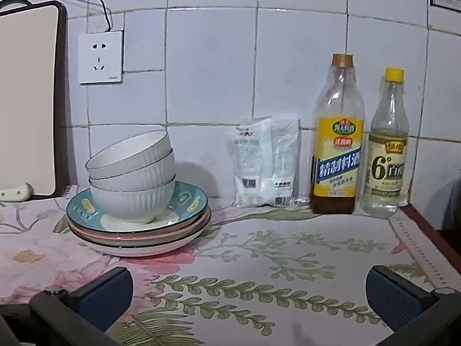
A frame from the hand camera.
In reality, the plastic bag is 10.7 cm wide.
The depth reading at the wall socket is 57.1 cm.
